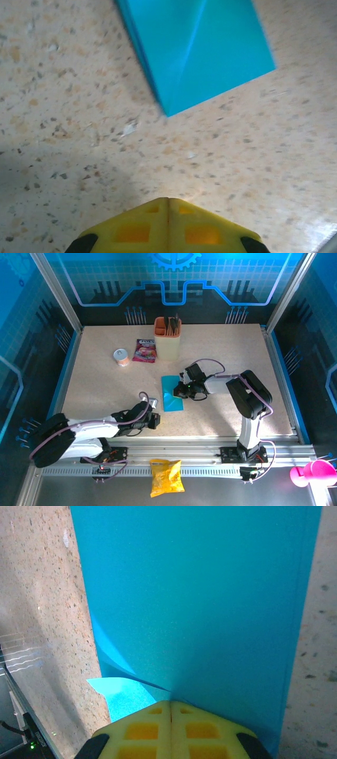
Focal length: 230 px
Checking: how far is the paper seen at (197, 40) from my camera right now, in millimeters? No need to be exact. 127
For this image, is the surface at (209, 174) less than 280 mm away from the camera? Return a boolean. True
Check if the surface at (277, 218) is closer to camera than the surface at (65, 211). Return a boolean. False
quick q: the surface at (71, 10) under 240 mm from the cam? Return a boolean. True
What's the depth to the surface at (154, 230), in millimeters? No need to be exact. 67
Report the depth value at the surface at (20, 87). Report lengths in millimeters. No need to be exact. 87
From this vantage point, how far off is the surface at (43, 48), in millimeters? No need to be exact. 92
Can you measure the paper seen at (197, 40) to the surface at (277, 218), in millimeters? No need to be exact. 118
